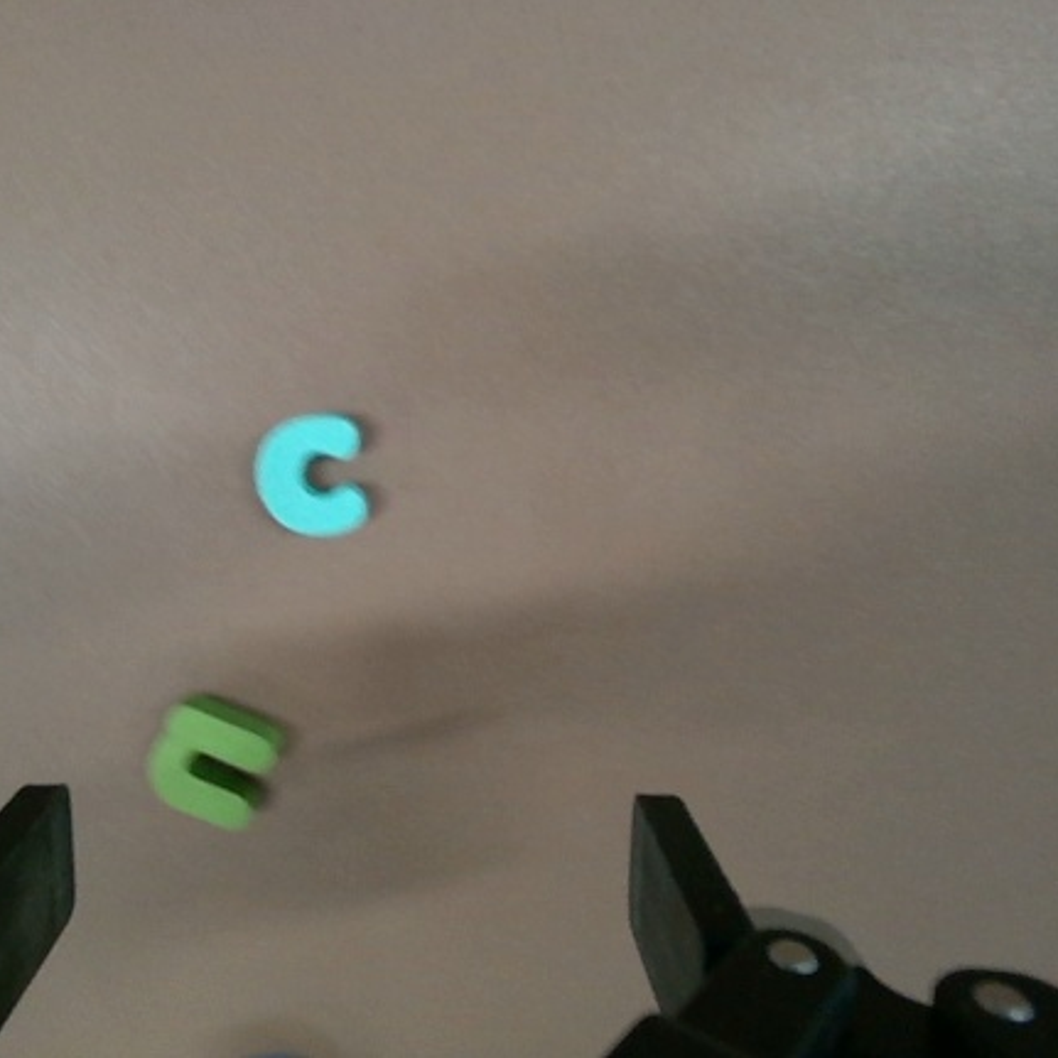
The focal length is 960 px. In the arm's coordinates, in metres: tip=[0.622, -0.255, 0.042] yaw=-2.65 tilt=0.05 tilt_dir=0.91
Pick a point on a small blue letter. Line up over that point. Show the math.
Small blue letter: pixel (315, 511)
Going straight down, the gripper lands at: (375, 737)
Error right in the picture ~ -0.010 m
Error up in the picture ~ 0.052 m
Picture right, in the arm's axes = (cos(yaw), sin(yaw)) = (cos(-2.65), sin(-2.65)) = (-0.882, -0.472)
Picture up, in the arm's axes = (-sin(yaw), cos(yaw)) = (0.472, -0.882)
Move = error right * picture right + error up * picture up = -0.010 * (-0.882, -0.472) + 0.052 * (0.472, -0.882) = (0.033, -0.041) m
Goal = tip + move = (0.622, -0.255) + (0.033, -0.041) = (0.655, -0.296) m
Distance to move = sqrt(0.033**2 + (-0.041)**2) = 0.053 m
Already lined up (within 0.02 m)? 0.053 >= 0.02, so no
